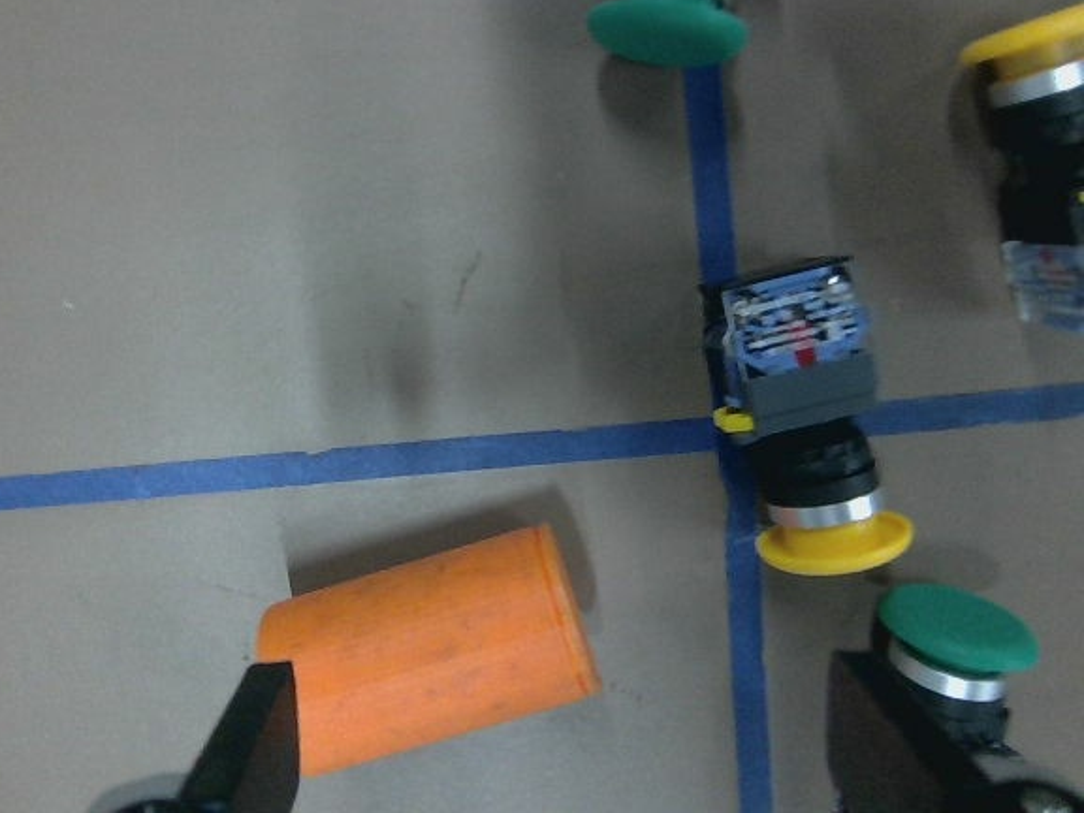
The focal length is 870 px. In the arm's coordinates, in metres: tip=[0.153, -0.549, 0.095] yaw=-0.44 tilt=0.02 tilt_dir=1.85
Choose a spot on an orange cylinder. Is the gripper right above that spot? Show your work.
Orange cylinder: at (446, 644)
Spot straight below the gripper: (542, 578)
Offset right in the picture ≈ -0.024 m
Offset up in the picture ≈ -0.015 m
Picture right, in the arm's axes = (cos(yaw), sin(yaw)) = (cos(-0.44), sin(-0.44)) = (0.905, -0.426)
Picture up, in the arm's axes = (-sin(yaw), cos(yaw)) = (0.426, 0.905)
Move = offset right · picture right + offset up · picture up = -0.024 · (0.905, -0.426) + (-0.015) · (0.426, 0.905) = (-0.028, -0.003) m
New position = tip + move = (0.153, -0.549) + (-0.028, -0.003) = (0.125, -0.552) m
Distance to move = √((-0.028)² + (-0.003)²) = 0.028 m
Lined up (within 0.02 m)? 0.028 ≥ 0.02, so no
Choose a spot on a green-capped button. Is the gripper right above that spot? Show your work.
Green-capped button: at (956, 629)
Spot straight below the gripper: (542, 578)
Offset right in the picture ≈ 0.108 m
Offset up in the picture ≈ -0.020 m
Picture right, in the arm's axes = (cos(yaw), sin(yaw)) = (cos(-0.44), sin(-0.44)) = (0.905, -0.426)
Picture up, in the arm's axes = (-sin(yaw), cos(yaw)) = (0.426, 0.905)
Move = offset right · picture right + offset up · picture up = 0.108 · (0.905, -0.426) + (-0.020) · (0.426, 0.905) = (0.089, -0.064) m
New position = tip + move = (0.153, -0.549) + (0.089, -0.064) = (0.242, -0.613) m
Distance to move = √(0.089² + (-0.064)²) = 0.110 m
Lined up (within 0.02 m)? 0.110 ≥ 0.02, so no
